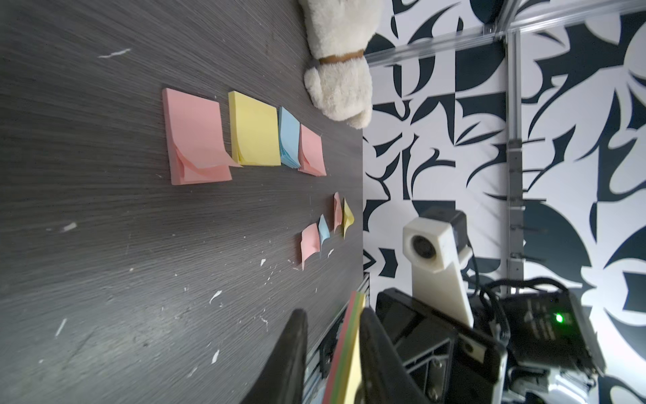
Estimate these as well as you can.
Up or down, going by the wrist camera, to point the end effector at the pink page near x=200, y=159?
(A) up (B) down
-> A
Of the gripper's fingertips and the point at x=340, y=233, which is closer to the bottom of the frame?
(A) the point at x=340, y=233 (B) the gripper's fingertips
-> B
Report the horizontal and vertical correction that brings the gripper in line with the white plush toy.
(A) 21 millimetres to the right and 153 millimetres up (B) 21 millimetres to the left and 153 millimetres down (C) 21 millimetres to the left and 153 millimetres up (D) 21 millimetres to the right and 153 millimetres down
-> A
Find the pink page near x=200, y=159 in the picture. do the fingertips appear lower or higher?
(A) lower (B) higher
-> A
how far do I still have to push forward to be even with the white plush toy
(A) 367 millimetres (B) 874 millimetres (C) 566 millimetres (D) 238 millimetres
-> A
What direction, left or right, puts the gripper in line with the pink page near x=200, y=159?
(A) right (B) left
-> B
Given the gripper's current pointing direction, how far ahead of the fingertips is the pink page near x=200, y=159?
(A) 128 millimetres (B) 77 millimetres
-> A
